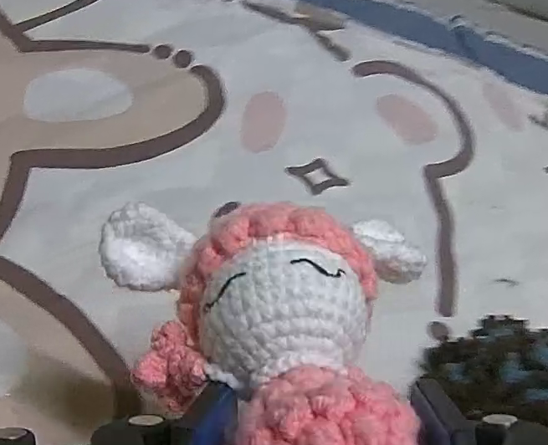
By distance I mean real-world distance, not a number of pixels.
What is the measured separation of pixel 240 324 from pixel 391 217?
0.25m

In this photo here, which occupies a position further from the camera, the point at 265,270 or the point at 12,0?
the point at 12,0

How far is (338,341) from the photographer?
0.14m

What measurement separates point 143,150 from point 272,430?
25.7cm

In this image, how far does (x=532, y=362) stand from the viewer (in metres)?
0.28

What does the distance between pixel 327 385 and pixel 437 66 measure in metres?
0.40

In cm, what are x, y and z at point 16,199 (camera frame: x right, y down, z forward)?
(-13.6, -1.3, 30.9)

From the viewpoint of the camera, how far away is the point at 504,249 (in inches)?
15.28

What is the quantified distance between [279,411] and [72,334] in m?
0.18

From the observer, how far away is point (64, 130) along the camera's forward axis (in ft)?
1.12

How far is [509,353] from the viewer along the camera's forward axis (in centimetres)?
27.7

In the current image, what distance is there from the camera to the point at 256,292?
141mm

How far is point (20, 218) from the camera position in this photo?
11.93 inches

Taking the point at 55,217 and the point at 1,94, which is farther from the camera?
the point at 1,94

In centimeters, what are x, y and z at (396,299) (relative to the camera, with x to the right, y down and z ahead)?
(6.7, 4.2, 33.7)

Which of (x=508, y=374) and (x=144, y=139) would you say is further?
(x=144, y=139)

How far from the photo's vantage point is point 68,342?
0.27 m

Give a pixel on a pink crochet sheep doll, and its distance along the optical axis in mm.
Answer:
[294, 350], 134 mm
